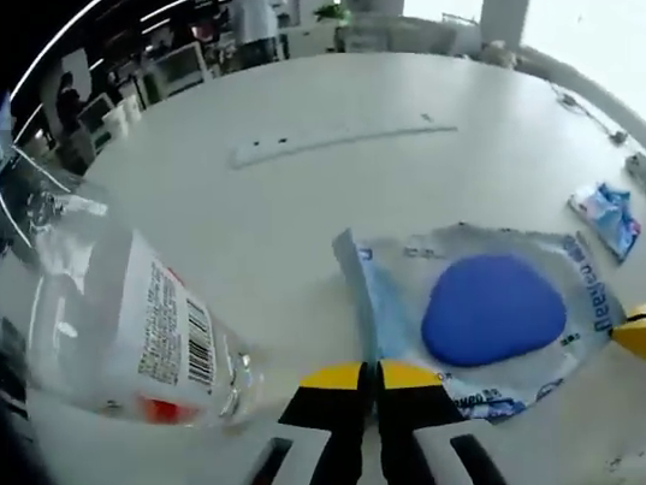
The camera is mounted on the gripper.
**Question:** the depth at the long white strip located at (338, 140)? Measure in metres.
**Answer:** 0.280

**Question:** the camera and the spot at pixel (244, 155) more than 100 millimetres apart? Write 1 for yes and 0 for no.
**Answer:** 1

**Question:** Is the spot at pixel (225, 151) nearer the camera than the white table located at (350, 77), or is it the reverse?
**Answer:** spot at pixel (225, 151)

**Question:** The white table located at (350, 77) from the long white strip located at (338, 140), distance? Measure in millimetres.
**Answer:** 287

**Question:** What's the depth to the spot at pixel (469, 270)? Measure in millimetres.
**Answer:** 139

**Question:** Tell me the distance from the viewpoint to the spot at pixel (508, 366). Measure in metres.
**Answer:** 0.105

